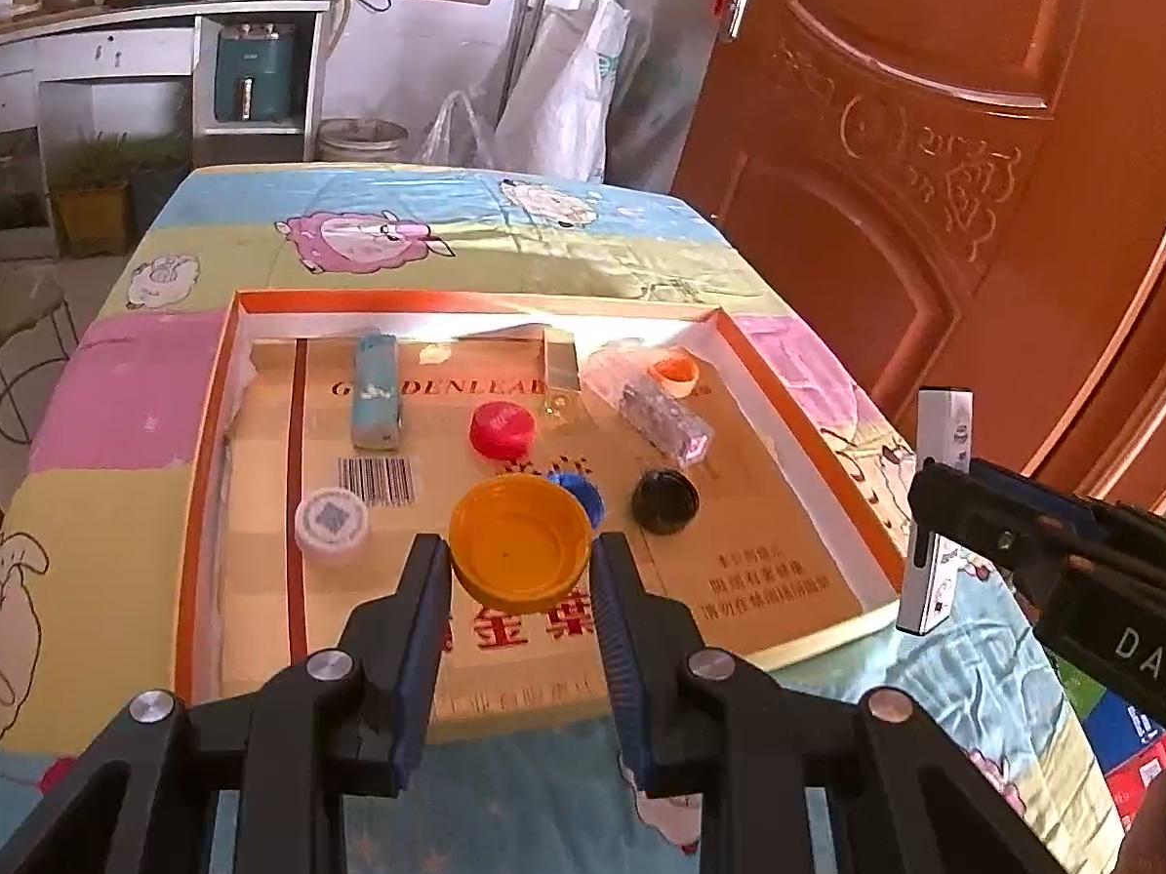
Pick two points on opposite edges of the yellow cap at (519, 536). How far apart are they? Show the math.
Actual size ~ 3.0 cm
Edge pixels: (505, 475), (537, 611)
Size in the image = sqrt((537 - 505)**2 + (611 - 475)**2) = 140 px
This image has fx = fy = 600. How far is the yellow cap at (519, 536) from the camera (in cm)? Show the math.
Distance = focal length * actual size / size in the image = 600 * 3.0 / 140 = 12.9 cm
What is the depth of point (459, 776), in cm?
16.7
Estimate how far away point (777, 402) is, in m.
0.33
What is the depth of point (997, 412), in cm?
49.3
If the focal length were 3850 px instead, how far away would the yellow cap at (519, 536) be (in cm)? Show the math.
Distance = focal length * actual size / size in the image = 3850 * 3.0 / 140 = 82.5 cm
